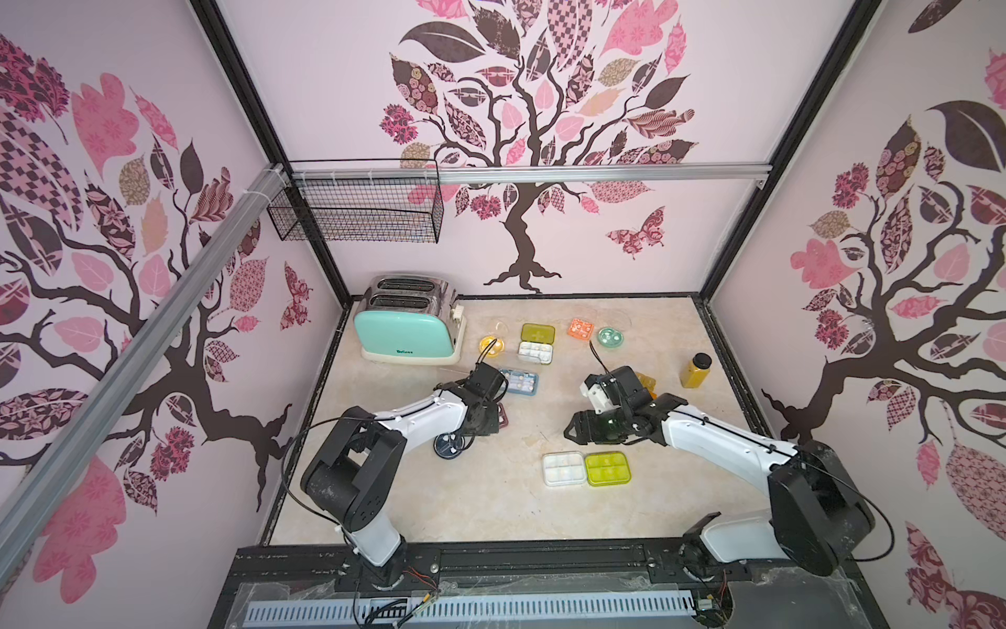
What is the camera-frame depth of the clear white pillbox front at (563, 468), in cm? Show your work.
Physical size ≈ 9.8 cm
Edges: (542, 468), (584, 468)
Apparent size = 584 − 542 = 42 px
Focal length ≈ 380 px
Distance = focal length × physical size / apparent size = 380 × 9.8 / 42 = 88.7 cm
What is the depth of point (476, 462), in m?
0.877
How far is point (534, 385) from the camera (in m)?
1.015
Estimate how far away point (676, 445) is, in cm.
60.8
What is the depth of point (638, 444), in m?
0.740
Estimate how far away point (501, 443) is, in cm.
92.3
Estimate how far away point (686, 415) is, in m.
0.597
